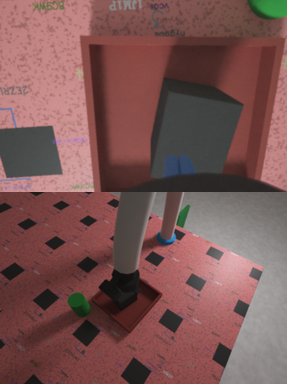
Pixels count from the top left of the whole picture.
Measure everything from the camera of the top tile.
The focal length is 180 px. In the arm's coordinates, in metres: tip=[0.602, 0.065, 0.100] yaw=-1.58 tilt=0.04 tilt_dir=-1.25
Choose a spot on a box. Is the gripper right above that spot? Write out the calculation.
Box: at (192, 126)
Going straight down, the gripper lands at: (169, 131)
Error right in the image ≈ 0.018 m
Error up in the image ≈ 0.003 m
Image right, in the arm's axes = (cos(yaw), sin(yaw)) = (cos(-1.58), sin(-1.58)) = (-0.009, -1.000)
Image up, in the arm's axes = (-sin(yaw), cos(yaw)) = (1.000, -0.009)
Move = error right * image right + error up * image up = 0.018 * (-0.009, -1.000) + 0.003 * (1.000, -0.009) = (0.003, -0.018) m
Target = tip + move = (0.602, 0.065) + (0.003, -0.018) = (0.605, 0.047) m
Length of the move = sqrt(0.003^2 + (-0.018)^2) = 0.018 m
Lined up (within 0.02 m)? 0.018 < 0.02, so yes
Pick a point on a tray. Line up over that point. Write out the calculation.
Tray: at (137, 92)
Going straight down, the gripper lands at: (169, 131)
Error right in the image ≈ -0.028 m
Error up in the image ≈ 0.015 m
Image right, in the arm's axes = (cos(yaw), sin(yaw)) = (cos(-1.58), sin(-1.58)) = (-0.009, -1.000)
Image up, in the arm's axes = (-sin(yaw), cos(yaw)) = (1.000, -0.009)
Move = error right * image right + error up * image up = -0.028 * (-0.009, -1.000) + 0.015 * (1.000, -0.009) = (0.015, 0.028) m
Target = tip + move = (0.602, 0.065) + (0.015, 0.028) = (0.617, 0.093) m
Length of the move = sqrt(0.015^2 + 0.028^2) = 0.032 m
Already lined up (within 0.02 m)? 0.032 >= 0.02, so no
